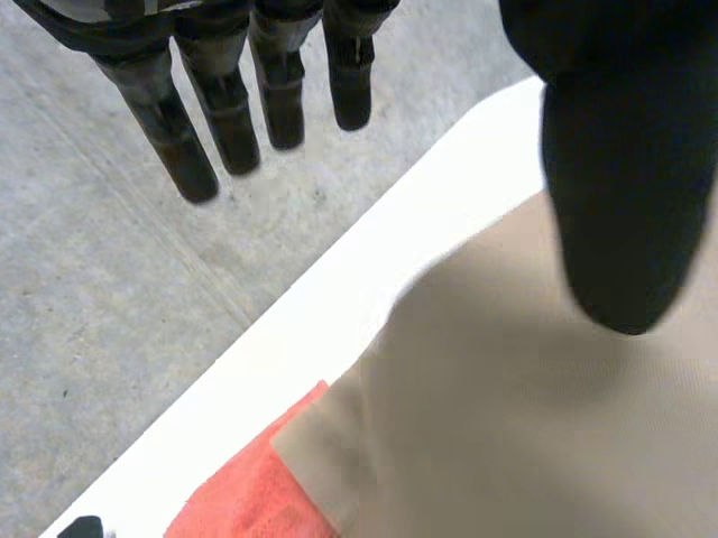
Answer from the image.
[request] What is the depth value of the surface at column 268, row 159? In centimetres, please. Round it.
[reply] 65 cm from the camera.
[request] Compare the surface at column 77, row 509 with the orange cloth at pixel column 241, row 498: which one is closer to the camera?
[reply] Closer: the orange cloth at pixel column 241, row 498
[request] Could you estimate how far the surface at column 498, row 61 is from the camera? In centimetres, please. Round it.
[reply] Estimated at 94 cm.
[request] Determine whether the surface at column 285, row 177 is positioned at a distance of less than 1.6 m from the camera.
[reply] Yes.
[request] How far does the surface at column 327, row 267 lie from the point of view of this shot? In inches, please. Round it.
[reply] I'd estimate 25 in.
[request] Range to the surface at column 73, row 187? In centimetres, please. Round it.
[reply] The surface at column 73, row 187 sits about 51 cm away.
